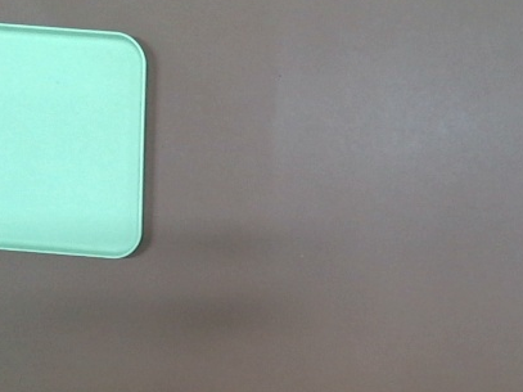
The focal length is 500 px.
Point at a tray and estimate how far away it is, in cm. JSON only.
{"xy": [18, 118], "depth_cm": 59.0}
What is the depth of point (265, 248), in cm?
61.5
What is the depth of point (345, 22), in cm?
56.7
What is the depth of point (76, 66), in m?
0.580
